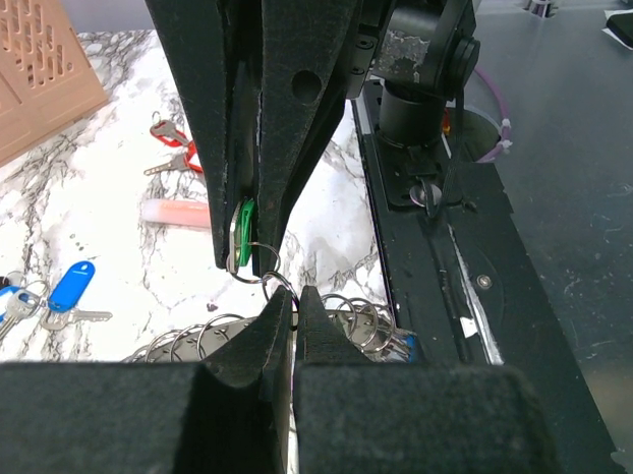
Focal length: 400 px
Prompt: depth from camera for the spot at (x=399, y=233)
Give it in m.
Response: 0.357m

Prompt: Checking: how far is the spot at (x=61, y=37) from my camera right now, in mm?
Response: 399mm

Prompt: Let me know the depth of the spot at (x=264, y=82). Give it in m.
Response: 0.103m

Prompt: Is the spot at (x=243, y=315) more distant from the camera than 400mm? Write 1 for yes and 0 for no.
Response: 0

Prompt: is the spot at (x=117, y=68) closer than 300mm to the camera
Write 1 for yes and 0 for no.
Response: 0

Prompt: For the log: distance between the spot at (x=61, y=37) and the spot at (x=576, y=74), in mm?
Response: 586mm

